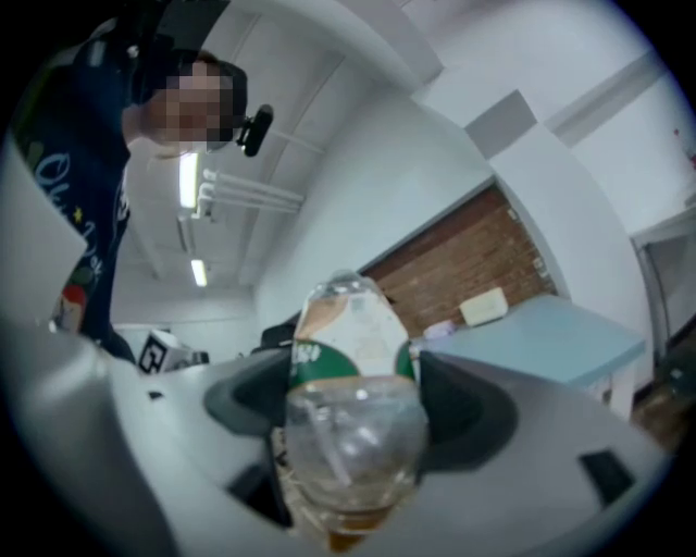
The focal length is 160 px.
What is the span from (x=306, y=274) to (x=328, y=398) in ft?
6.593

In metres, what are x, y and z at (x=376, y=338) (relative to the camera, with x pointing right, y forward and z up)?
(0.011, 0.078, -0.033)

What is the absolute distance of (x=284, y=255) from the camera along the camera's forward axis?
253.1 centimetres

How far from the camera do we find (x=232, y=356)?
136.52 inches

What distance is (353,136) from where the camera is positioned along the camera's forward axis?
1.391 metres

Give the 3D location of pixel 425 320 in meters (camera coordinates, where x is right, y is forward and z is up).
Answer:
(0.494, 1.050, -0.335)

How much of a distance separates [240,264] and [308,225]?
275.6 centimetres

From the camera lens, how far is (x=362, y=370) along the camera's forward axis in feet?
0.221

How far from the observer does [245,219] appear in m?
2.487

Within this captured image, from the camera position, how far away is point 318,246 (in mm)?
1784

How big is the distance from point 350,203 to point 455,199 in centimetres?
88.6

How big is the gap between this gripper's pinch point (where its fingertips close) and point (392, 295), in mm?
1198

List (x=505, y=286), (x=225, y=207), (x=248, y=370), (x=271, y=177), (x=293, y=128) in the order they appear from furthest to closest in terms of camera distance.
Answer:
(x=225, y=207) → (x=271, y=177) → (x=293, y=128) → (x=505, y=286) → (x=248, y=370)

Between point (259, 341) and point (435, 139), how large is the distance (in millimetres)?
5367

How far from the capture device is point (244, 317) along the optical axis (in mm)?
4084

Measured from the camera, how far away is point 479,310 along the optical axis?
2.115 feet

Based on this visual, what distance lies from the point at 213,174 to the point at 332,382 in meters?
2.144

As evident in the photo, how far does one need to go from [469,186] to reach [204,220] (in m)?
2.798

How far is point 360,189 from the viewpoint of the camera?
132.5cm

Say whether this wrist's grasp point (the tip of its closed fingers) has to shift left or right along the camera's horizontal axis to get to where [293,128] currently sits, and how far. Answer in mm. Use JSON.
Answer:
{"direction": "left", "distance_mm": 677}

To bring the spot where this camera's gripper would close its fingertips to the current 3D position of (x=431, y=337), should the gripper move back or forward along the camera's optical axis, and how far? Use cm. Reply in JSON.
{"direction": "forward", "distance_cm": 72.1}

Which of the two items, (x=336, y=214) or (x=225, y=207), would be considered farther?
(x=225, y=207)

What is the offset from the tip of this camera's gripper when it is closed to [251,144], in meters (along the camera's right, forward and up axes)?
(-0.139, 0.069, 0.236)

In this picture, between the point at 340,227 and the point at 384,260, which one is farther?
the point at 340,227

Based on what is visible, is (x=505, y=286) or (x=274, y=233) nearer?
(x=505, y=286)

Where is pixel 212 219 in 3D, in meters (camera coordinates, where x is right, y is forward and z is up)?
(-1.923, 1.755, 0.717)

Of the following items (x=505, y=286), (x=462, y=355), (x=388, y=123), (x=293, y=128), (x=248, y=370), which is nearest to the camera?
(x=248, y=370)
